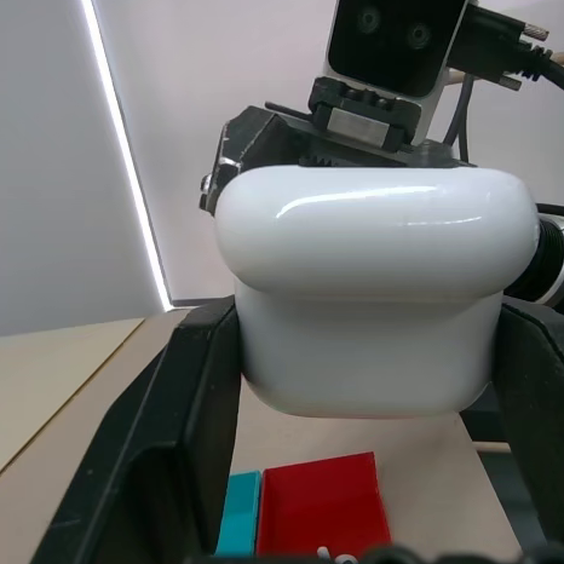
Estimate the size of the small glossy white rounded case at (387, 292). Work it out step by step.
Real size ≈ 4.7 cm
Opposite edges: (236, 291), (501, 293)
Apparent size = √((501 - 236)² + (293 - 291)²) = 265 px
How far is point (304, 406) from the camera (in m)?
0.094
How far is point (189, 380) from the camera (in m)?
0.068
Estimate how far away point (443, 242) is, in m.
0.072
